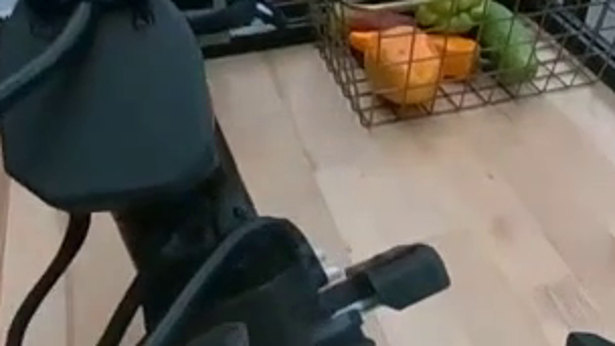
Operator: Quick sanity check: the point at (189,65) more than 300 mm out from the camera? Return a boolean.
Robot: False
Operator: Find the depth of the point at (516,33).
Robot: 61.2 cm
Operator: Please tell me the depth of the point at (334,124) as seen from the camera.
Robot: 58.6 cm
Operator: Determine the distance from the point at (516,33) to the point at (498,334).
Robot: 32.4 cm
